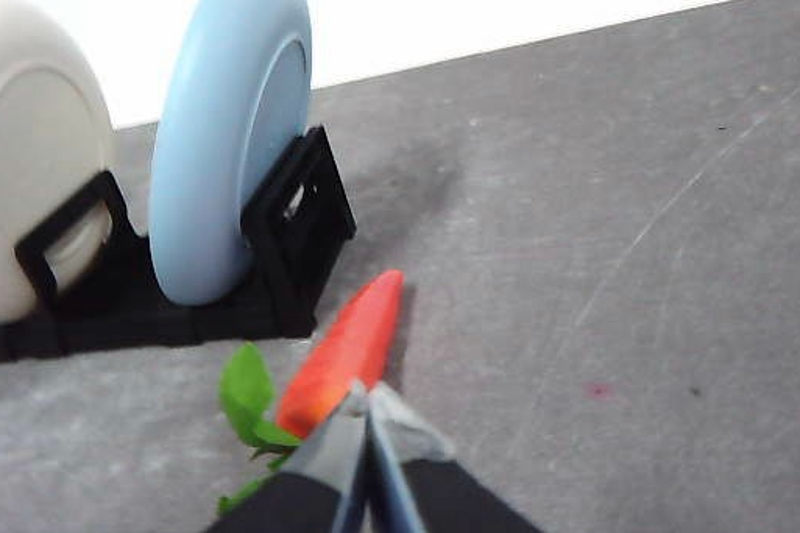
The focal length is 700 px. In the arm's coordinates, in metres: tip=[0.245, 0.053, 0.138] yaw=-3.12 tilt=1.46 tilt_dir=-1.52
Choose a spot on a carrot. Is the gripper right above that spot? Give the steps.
Carrot: pixel (345, 348)
Where the gripper would land: below the image
Offset right in the image ≈ -0.033 m
Offset up in the image ≈ 0.159 m
Image right, in the arm's axes = (cos(yaw), sin(yaw)) = (cos(-3.12), sin(-3.12)) = (-1.000, -0.022)
Image up, in the arm's axes = (-sin(yaw), cos(yaw)) = (0.022, -1.000)
Move = offset right × image right + offset up × image up = -0.033 × (-1.000, -0.022) + 0.159 × (0.022, -1.000) = (0.036, -0.158) m
New position = tip + move = (0.245, 0.053) + (0.036, -0.158) = (0.281, -0.105) m
Distance to move = √(0.036² + (-0.158)²) = 0.162 m
Lined up (within 0.02 m)? 0.162 ≥ 0.02, so no
